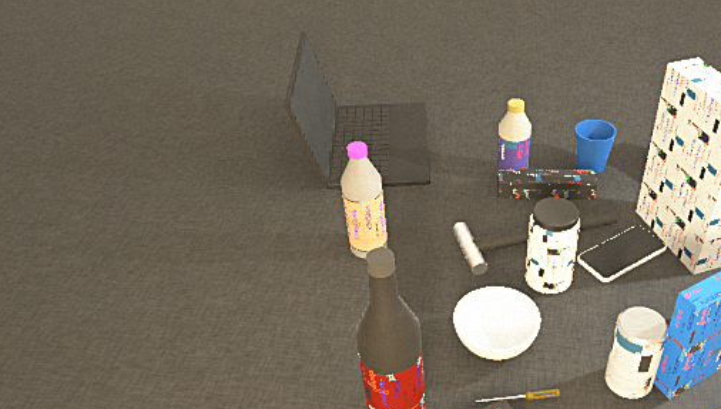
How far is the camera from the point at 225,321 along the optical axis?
1.084m

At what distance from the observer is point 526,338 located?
96.6 cm

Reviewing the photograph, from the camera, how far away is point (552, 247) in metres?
0.986

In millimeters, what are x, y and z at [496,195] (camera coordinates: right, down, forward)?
(258, -17, 1267)

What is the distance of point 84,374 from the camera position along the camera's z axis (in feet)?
3.387

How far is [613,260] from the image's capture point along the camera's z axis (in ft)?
3.564

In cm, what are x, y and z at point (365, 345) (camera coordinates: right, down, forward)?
(0.6, 16.0, 76.7)

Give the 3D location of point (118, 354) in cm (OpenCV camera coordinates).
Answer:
(-35.4, 22.4, 105.5)

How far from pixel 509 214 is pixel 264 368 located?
514 millimetres

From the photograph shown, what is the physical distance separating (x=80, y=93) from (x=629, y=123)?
127.0 centimetres

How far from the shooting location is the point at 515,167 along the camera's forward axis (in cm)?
127.2

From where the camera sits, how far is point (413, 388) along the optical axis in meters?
0.811

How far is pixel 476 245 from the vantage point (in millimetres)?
1129

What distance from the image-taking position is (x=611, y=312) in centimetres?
100.7
